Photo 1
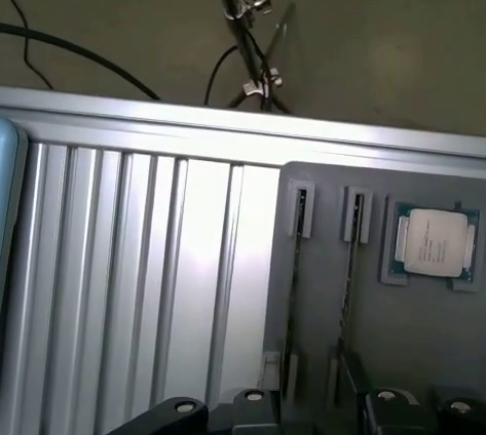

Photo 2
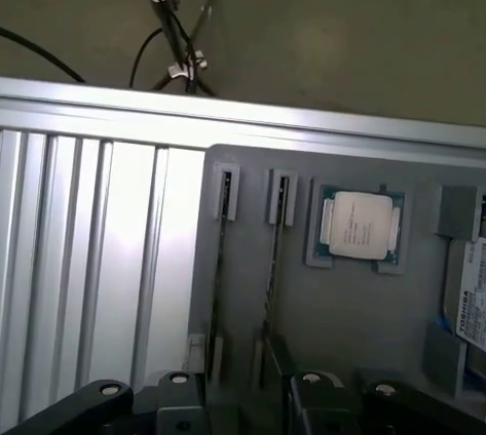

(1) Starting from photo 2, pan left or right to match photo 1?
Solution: left
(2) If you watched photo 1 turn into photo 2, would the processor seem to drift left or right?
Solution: left
